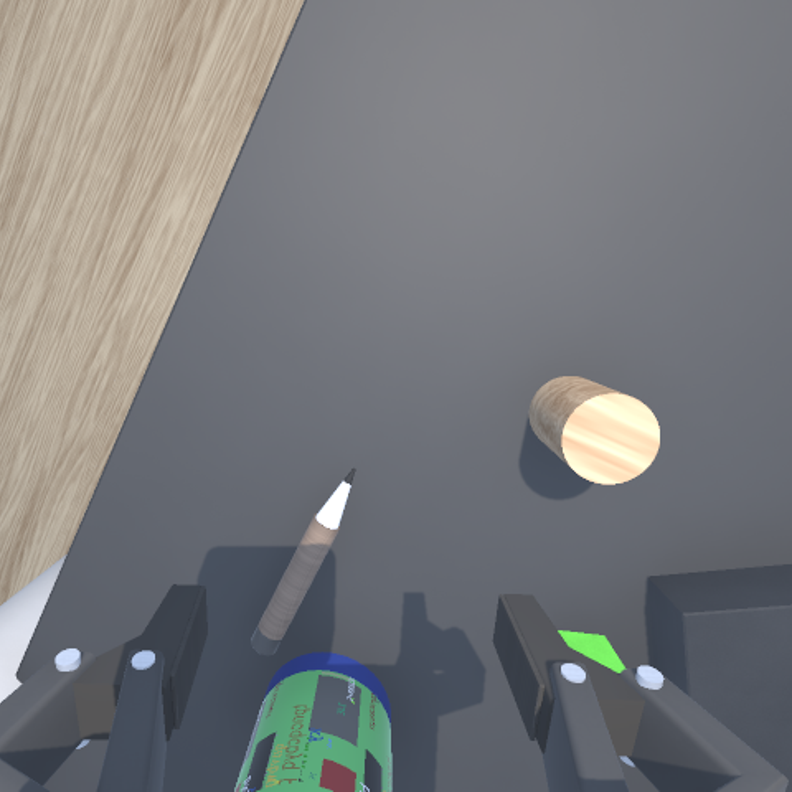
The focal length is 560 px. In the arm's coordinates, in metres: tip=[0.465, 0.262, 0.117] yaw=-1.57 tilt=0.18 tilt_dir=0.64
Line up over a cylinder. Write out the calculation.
Cylinder: at (594, 429)
Going straight down, the gripper lands at: (370, 459)
Offset right in the picture: about 0.085 m
Offset up in the picture: about 0.031 m
Picture right, in the arm's axes = (cos(yaw), sin(yaw)) = (cos(-1.57), sin(-1.57)) = (0.001, -1.000)
Picture up, in the arm's axes = (-sin(yaw), cos(yaw)) = (1.000, 0.001)
Move = offset right * picture right + offset up * picture up = 0.085 * (0.001, -1.000) + 0.031 * (1.000, 0.001) = (0.031, -0.085) m
Goal = tip + move = (0.465, 0.262) + (0.031, -0.085) = (0.496, 0.177) m
Length of the move = sqrt(0.031^2 + (-0.085)^2) = 0.090 m
Lined up already (within 0.02 m)? 0.090 >= 0.02, so no
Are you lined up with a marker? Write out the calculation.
Marker: at (301, 571)
Going straight down, the gripper lands at: (370, 459)
Offset right in the picture: about -0.031 m
Offset up in the picture: about -0.055 m
Picture right, in the arm's axes = (cos(yaw), sin(yaw)) = (cos(-1.57), sin(-1.57)) = (0.001, -1.000)
Picture up, in the arm's axes = (-sin(yaw), cos(yaw)) = (1.000, 0.001)
Move = offset right * picture right + offset up * picture up = -0.031 * (0.001, -1.000) + (-0.055) * (1.000, 0.001) = (-0.055, 0.031) m
Goal = tip + move = (0.465, 0.262) + (-0.055, 0.031) = (0.410, 0.293) m
Length of the move = sqrt((-0.055)^2 + 0.031^2) = 0.063 m
Lined up (within 0.02 m)? 0.063 >= 0.02, so no
